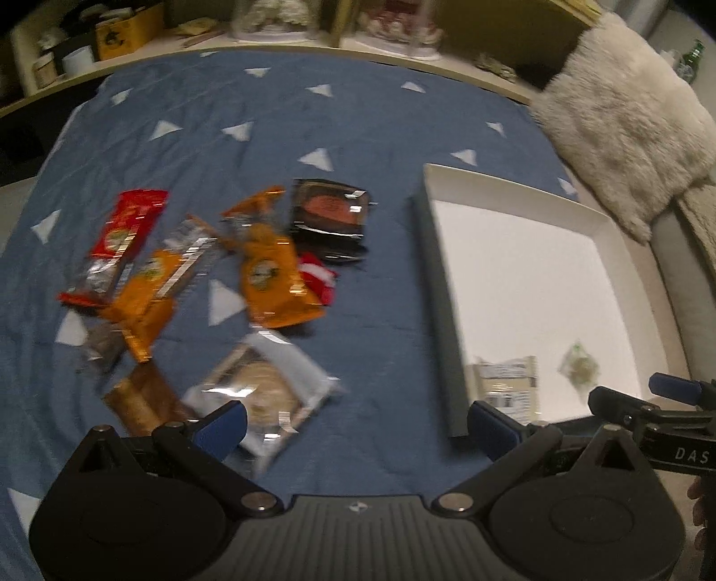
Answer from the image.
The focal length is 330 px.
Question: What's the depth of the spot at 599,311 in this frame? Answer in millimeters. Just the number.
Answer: 361

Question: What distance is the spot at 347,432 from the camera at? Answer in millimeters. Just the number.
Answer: 247

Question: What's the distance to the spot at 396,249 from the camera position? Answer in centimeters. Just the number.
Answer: 33.1

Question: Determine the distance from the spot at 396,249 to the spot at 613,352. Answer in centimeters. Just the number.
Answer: 31.2

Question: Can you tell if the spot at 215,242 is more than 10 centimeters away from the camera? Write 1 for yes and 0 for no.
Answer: 1

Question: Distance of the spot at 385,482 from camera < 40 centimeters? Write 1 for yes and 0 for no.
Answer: 1

